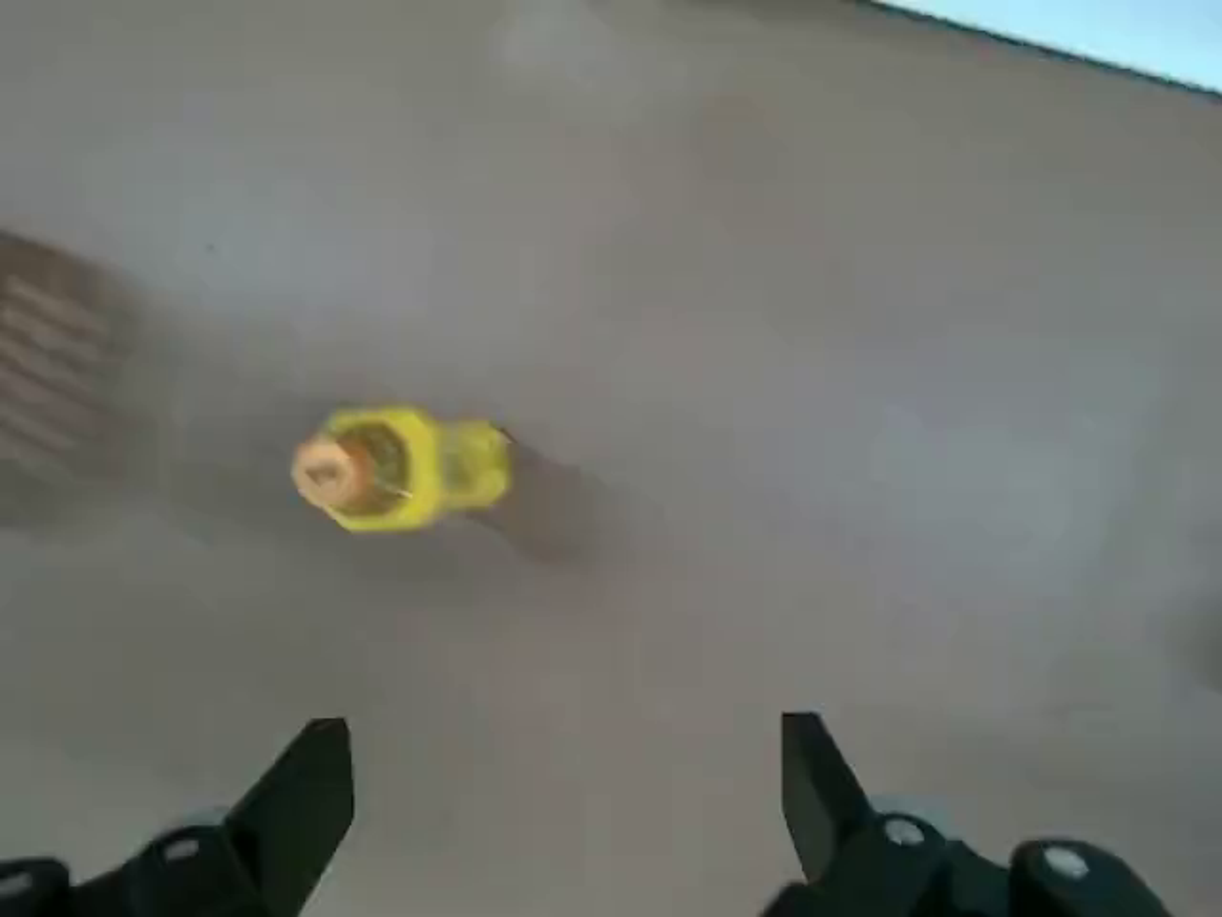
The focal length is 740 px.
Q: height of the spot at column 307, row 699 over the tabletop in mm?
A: ~0 mm
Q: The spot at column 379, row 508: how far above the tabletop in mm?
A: ~174 mm
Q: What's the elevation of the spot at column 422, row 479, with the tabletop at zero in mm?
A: ~162 mm
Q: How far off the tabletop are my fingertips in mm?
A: ~364 mm
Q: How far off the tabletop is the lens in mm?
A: ~518 mm
